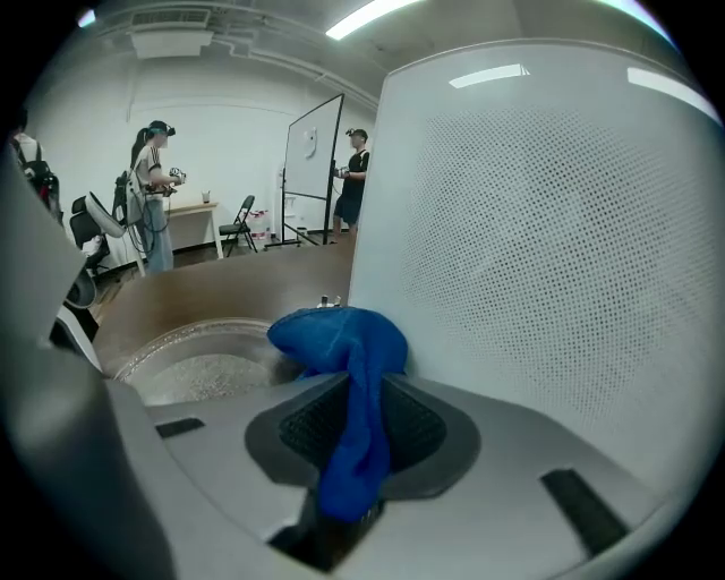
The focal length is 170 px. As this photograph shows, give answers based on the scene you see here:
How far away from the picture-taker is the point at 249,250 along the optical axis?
2.205m

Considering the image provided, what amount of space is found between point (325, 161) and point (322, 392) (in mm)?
1635

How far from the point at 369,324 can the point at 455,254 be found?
0.248 ft

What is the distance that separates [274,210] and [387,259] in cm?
316.2

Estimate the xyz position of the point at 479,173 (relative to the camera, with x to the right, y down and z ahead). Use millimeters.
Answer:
(56, -56, 65)

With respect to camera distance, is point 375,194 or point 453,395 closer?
point 453,395

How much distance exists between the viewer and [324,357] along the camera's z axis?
0.115 m

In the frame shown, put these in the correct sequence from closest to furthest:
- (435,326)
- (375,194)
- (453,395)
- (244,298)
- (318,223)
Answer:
(453,395) < (435,326) < (375,194) < (244,298) < (318,223)

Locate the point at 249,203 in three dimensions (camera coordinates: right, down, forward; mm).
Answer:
(-1385, -1026, 1704)

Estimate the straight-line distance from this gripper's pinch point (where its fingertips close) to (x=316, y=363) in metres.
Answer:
0.031

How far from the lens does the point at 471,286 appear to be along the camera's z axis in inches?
3.23

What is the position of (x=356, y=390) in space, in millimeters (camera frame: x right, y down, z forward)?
(-6, 65, 100)

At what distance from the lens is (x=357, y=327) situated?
122mm

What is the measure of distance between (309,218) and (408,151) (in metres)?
3.361

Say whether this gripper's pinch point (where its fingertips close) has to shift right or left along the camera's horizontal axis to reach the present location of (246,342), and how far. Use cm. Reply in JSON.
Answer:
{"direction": "left", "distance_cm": 11.1}

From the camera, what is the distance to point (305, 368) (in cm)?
13.8

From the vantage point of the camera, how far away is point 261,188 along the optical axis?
7.379 feet

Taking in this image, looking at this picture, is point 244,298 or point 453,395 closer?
point 453,395

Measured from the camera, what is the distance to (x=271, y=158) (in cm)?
211.0

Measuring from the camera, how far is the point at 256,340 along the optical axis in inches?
5.93

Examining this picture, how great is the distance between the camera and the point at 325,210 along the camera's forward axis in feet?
4.472

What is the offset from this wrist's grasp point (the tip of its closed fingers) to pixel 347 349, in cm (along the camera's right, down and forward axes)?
(-0.5, -1.1, 0.7)

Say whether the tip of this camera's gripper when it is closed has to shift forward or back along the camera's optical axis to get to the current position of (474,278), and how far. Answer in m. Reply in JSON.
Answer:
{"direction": "back", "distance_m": 0.026}

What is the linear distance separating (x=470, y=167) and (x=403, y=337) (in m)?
0.119

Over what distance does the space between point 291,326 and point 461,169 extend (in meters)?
0.159

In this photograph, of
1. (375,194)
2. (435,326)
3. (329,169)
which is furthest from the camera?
(329,169)

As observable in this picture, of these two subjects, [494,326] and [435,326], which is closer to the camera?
[494,326]
